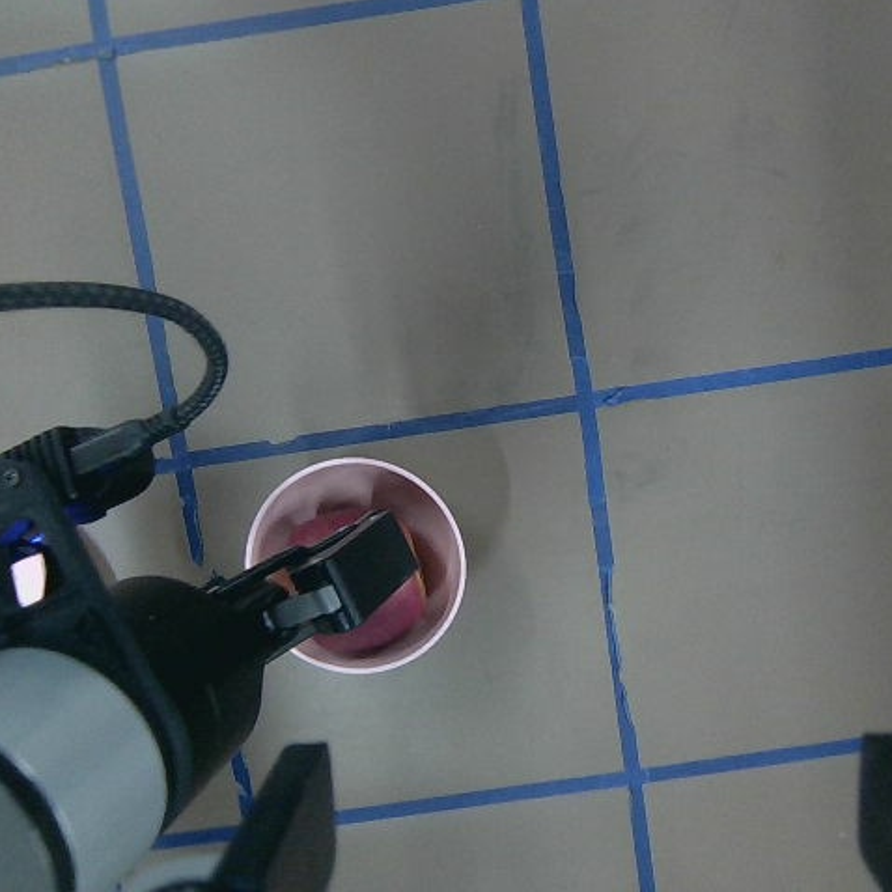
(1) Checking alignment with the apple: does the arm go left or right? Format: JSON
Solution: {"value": "left"}
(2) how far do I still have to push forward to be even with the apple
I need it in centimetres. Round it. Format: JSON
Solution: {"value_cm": 33}
